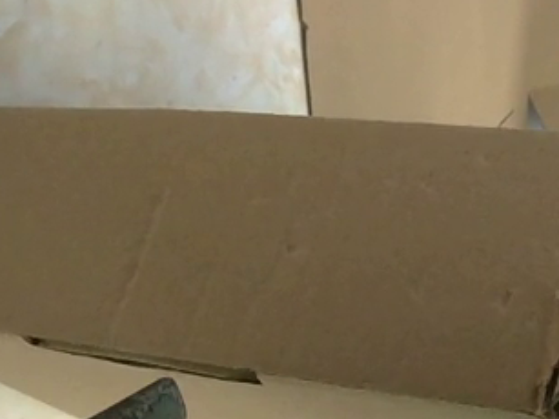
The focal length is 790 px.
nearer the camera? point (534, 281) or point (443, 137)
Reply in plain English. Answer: Point (534, 281), it seems.
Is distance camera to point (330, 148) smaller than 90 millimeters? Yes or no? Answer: No
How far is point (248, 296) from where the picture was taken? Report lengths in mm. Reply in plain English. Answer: It's about 166 millimeters away.
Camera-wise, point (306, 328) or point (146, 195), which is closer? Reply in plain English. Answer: It looks like point (306, 328) is nearer.
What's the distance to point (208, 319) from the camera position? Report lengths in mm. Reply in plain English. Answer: It's 168 millimeters away.
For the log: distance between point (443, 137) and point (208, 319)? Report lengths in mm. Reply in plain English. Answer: Somewhere around 62 millimeters.
